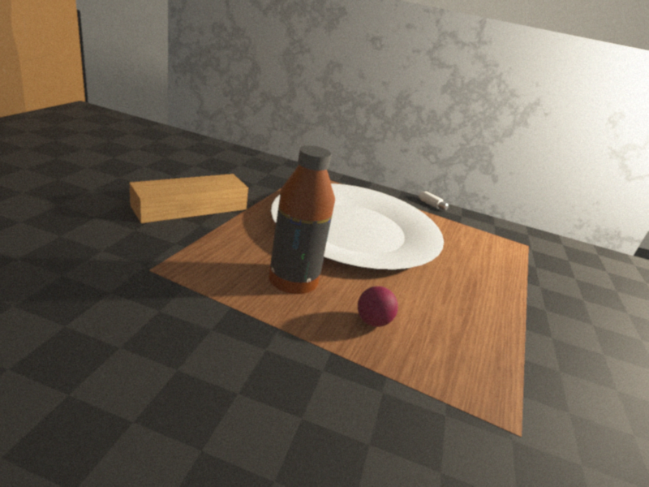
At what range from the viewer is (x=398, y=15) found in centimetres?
94.4

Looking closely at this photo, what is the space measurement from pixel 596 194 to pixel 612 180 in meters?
0.040

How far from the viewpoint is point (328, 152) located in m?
0.418

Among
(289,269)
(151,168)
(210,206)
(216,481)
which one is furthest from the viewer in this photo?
(151,168)

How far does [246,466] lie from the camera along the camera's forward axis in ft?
0.964

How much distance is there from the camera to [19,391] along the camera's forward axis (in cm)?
31.1

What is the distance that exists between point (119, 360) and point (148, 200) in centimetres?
22.8

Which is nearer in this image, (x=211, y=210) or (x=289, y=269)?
(x=289, y=269)

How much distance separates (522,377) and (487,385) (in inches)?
1.65

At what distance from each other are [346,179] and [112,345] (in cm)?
49.9

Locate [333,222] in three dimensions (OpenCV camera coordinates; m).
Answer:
(0.013, -0.028, 0.611)

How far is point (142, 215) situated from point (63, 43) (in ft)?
1.673

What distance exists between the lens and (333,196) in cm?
43.2

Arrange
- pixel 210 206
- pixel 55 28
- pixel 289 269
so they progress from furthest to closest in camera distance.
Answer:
pixel 55 28, pixel 210 206, pixel 289 269

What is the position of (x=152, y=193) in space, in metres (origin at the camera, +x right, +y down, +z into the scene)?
(-0.206, -0.060, 0.531)

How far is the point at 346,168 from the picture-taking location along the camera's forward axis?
112.9 cm

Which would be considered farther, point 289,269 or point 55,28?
point 55,28

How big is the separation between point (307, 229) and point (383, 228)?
221 mm

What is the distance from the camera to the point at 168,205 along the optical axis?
0.540 m

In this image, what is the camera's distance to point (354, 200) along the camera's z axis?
0.680 m

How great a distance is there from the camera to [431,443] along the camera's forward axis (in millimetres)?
335

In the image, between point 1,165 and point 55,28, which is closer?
point 1,165

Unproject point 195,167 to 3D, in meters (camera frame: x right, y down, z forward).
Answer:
(-0.204, -0.120, 0.701)
